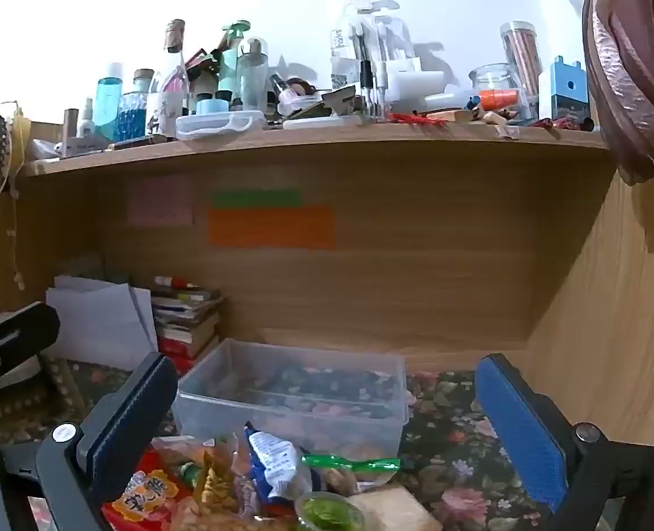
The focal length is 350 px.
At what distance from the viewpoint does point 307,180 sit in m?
0.513

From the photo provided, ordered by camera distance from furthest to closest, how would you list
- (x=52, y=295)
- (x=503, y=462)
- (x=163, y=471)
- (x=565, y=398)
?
(x=52, y=295)
(x=565, y=398)
(x=503, y=462)
(x=163, y=471)

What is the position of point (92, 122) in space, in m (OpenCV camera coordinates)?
(-0.348, -0.212, 0.410)

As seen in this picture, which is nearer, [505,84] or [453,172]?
[505,84]

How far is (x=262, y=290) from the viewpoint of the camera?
0.560m

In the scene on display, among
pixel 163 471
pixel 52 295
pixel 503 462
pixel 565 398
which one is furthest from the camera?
pixel 52 295

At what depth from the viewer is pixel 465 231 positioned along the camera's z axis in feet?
1.606

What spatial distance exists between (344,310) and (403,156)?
0.809 feet

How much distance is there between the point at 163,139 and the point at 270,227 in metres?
0.236

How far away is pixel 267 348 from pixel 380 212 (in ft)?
0.828

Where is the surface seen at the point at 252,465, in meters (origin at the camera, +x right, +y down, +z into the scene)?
(-0.068, 0.183, 0.282)

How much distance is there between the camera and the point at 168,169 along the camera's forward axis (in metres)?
0.542

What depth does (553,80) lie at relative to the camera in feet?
0.952

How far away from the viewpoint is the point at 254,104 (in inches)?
15.61

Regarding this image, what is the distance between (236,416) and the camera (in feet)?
1.115

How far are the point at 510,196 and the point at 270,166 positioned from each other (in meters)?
0.363

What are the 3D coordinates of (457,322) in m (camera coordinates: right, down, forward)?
(0.201, 0.088, 0.518)

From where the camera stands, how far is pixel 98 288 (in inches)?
18.17

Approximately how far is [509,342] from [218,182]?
0.534m

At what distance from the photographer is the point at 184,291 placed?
0.551 meters

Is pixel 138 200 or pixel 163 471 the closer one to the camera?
pixel 163 471

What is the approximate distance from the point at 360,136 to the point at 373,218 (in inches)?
9.13

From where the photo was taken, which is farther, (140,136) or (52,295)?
(52,295)
